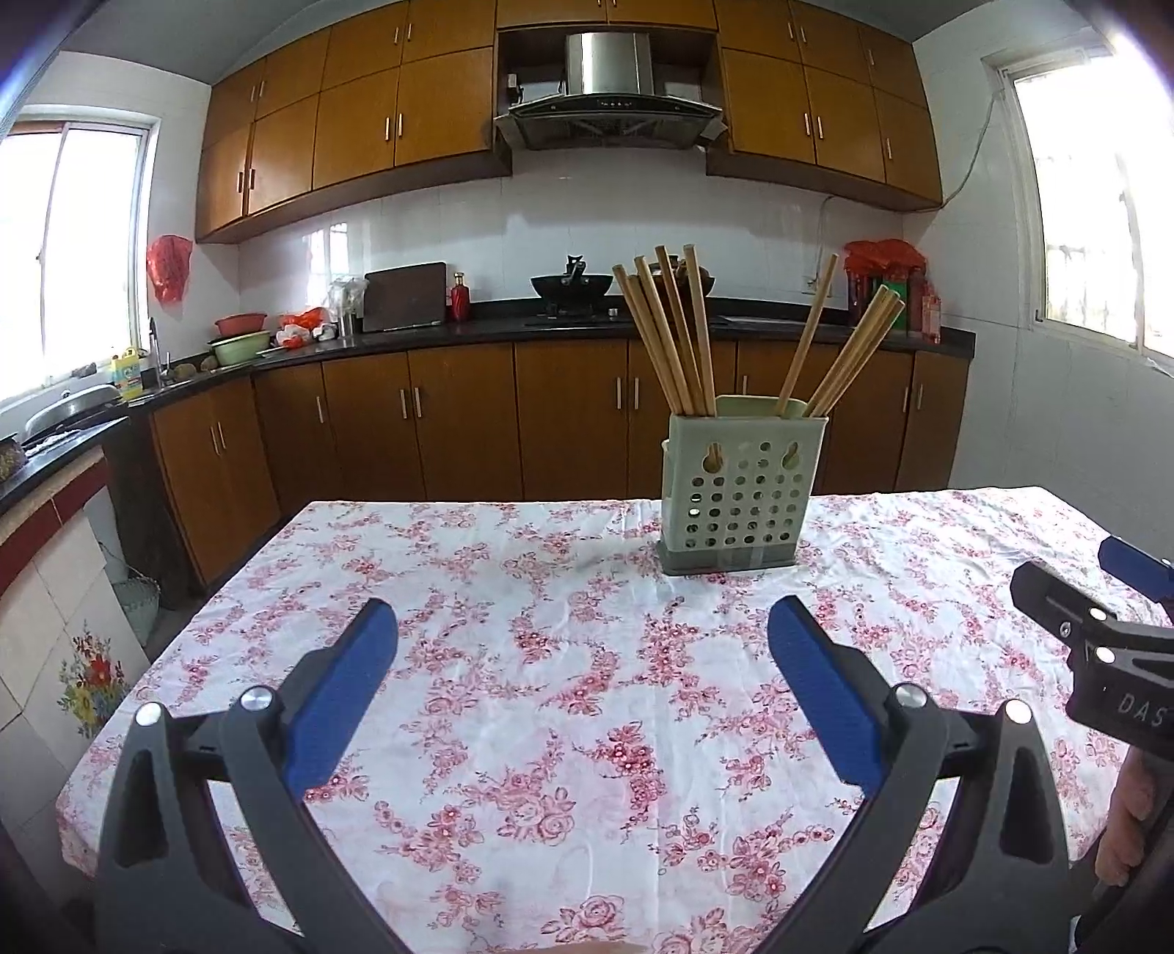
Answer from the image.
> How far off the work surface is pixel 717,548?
2.2 centimetres.
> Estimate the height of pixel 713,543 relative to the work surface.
2.6 centimetres.
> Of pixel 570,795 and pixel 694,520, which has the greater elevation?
Pixel 694,520.
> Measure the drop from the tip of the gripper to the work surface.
13.4 centimetres.
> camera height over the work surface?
21.7 centimetres.
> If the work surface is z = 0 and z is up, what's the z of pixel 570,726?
0.0 centimetres.
